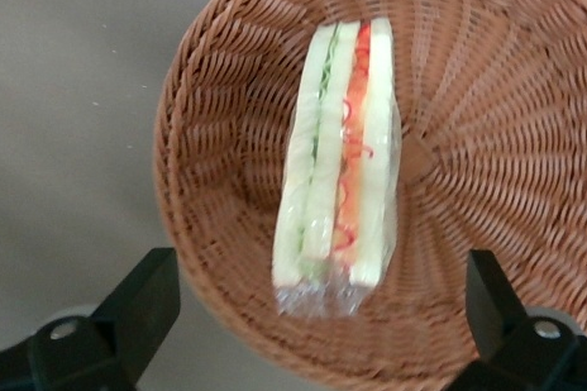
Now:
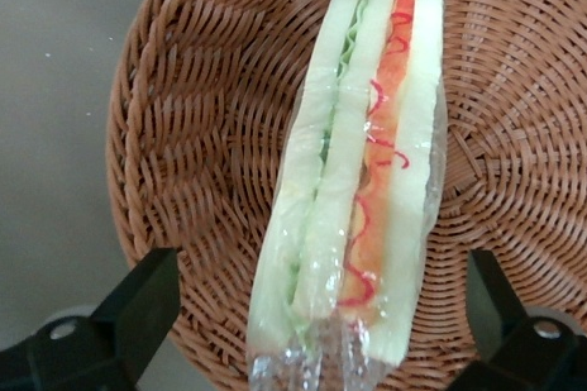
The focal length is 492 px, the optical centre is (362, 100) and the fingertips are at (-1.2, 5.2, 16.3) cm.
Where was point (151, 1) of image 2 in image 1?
[180, 57]
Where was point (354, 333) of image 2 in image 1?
[343, 268]
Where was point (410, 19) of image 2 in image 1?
[368, 52]
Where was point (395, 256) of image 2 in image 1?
[367, 214]
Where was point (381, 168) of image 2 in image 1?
[354, 159]
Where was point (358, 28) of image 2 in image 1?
[331, 62]
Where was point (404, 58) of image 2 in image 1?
[365, 81]
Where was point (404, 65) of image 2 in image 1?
[365, 86]
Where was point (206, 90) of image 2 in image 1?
[223, 118]
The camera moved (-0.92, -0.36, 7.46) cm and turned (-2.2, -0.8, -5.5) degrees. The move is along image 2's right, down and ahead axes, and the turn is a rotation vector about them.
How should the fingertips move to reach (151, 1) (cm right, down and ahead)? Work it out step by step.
Same point in image 1: (180, 57)
Lens distortion: small
Without the rotation = (180, 57) rotated by (2.2, 0.8, 5.5) degrees = (193, 21)
Shift in x = 193 - 151 = 42 px
Pixels from centre = 193 - 362 = -169 px
Depth = (focal length × move right - pixels from centre × move ahead) / shift = (492 × (-0.92) - (-169) × 7.46) / 42 = (-452.64 - (-1260.74)) / 42 = 808.1 / 42 = 19.2 cm
Right of the camera = (x - centre x) × depth / focal length = (151 - 362) × 19.2 / 492 = -8.2 cm
Down from the camera = (y - centre y) × depth / focal length = (1 - 100) × 19.2 / 492 = -3.9 cm
From the fingertips = (right, down, depth) - fingertips = (-8.2, -3.9, 19.2) - (-1.2, 5.2, 16.3) = (-7.0, -9.1, 2.9) cm
Between the fingers? no
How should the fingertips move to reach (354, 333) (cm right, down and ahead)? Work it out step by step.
Same point in image 1: (343, 268)
Lens distortion: small
Without the rotation = (343, 268) rotated by (2.2, 0.8, 5.5) degrees = (335, 245)
Shift in y = 245 - 333 = -88 px
Pixels from centre = 245 - 100 = 145 px
Depth = (focal length × move down - pixels from centre × move ahead) / shift = (492 × (-0.36) - 145 × 7.46) / (-88) = (-177.12 - 1081.7) / (-88) = -1258.82 / (-88) = 14.3 cm
Right of the camera = (x - centre x) × depth / focal length = (354 - 362) × 14.3 / 492 = -0.2 cm
Down from the camera = (y - centre y) × depth / focal length = (333 - 100) × 14.3 / 492 = 6.8 cm
From the fingertips = (right, down, depth) - fingertips = (-0.2, 6.8, 14.3) - (-1.2, 5.2, 16.3) = (1.0, 1.6, -2.0) cm
Between the fingers? maybe
